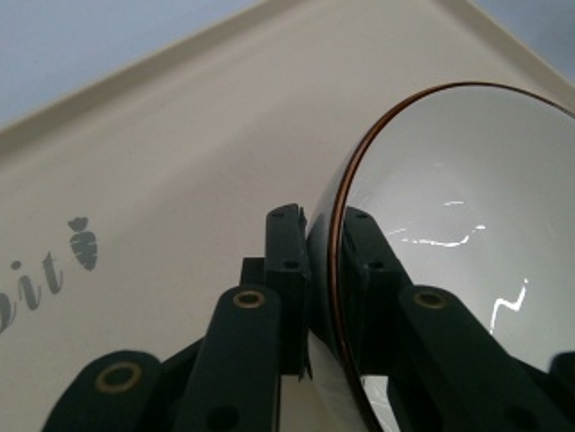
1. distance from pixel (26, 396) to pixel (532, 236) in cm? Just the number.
16.0
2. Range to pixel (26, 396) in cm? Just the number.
11.4
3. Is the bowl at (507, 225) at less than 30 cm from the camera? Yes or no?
Yes.
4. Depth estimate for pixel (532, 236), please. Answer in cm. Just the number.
11.8
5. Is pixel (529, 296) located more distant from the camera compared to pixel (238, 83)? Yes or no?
No.
